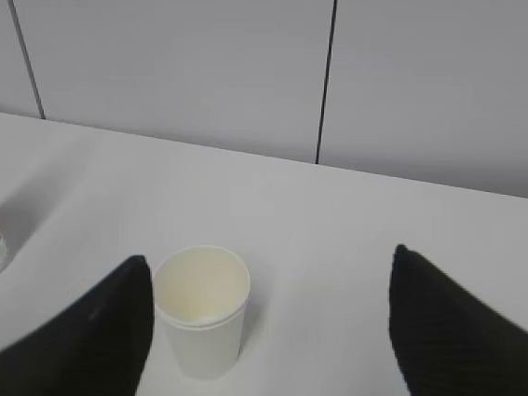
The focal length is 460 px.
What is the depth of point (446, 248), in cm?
49.9
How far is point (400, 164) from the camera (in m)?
0.611
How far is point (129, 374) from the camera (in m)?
0.102
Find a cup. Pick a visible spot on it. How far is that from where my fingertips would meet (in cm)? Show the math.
Where the fingertips would meet: pixel (271, 280), depth ≈ 12.1 cm
Cup: pixel (201, 308), depth ≈ 40.8 cm
Ahead = object depth − fingertip depth = 40.8 − 12.1 = 28.7 cm
Right of the fingertips ≈ -6.5 cm
Down from the fingertips ≈ 8.6 cm
Straight-line distance = √(ahead² + right² + down²) = √(28.7² + (-6.5)² + 8.6²) = 30.7 cm
